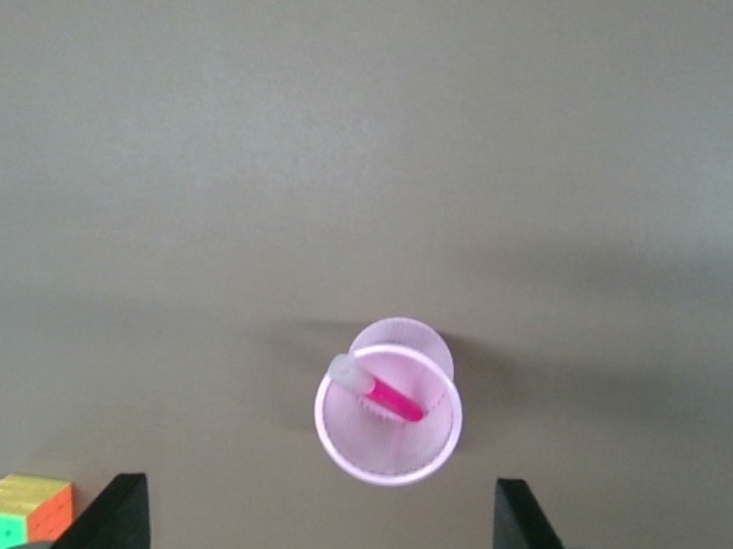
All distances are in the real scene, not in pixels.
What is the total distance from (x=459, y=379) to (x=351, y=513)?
0.471 ft

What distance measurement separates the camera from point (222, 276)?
0.462 metres

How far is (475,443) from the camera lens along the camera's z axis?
1.485ft

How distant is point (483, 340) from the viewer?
1.449 feet

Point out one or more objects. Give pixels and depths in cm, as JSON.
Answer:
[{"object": "cup", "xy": [389, 443], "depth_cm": 41.2}, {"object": "marker", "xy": [386, 395], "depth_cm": 39.4}]

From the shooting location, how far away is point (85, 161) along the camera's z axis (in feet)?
1.524

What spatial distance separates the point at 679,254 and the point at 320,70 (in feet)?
0.944

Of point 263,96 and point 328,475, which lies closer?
point 263,96

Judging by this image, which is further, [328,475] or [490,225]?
[328,475]

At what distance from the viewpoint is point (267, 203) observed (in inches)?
17.71

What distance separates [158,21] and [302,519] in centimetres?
40.8

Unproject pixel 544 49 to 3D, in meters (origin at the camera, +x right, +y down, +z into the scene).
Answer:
(0.123, -0.155, 0.410)

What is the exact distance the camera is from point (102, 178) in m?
0.464

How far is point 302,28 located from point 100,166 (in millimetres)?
191

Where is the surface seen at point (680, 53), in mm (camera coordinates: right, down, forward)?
(211, -148, 400)

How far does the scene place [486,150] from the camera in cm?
42.4

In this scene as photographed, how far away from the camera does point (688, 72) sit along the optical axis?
0.400 metres
